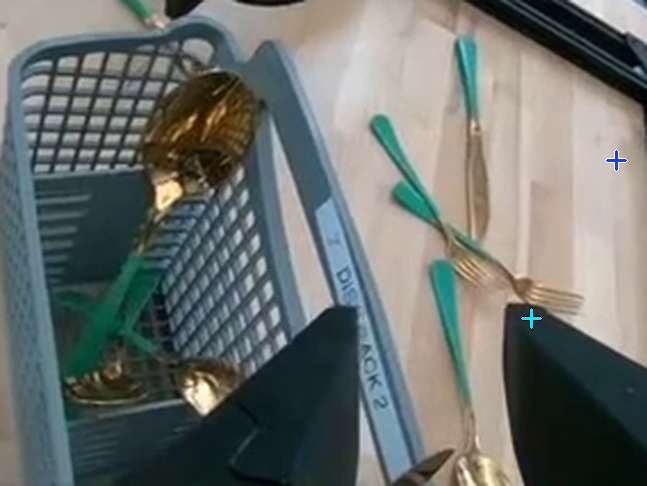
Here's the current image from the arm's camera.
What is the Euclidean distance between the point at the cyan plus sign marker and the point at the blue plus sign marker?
0.678 m

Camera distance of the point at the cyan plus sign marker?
0.099 m

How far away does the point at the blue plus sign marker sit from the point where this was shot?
0.717 m

